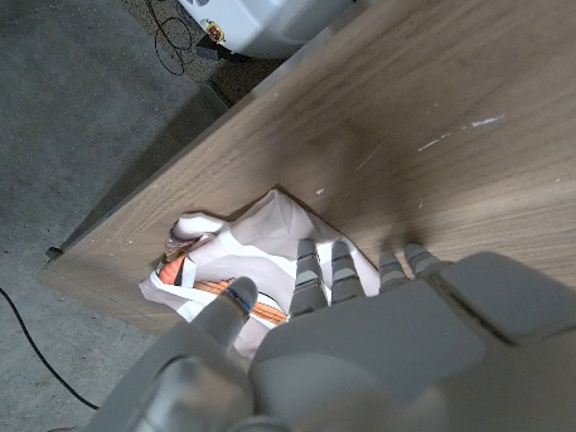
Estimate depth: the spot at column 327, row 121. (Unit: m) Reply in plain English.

I'd estimate 0.145 m.

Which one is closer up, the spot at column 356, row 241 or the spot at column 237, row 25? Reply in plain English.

Closer: the spot at column 356, row 241

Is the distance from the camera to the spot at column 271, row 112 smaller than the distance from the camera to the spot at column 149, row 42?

Yes

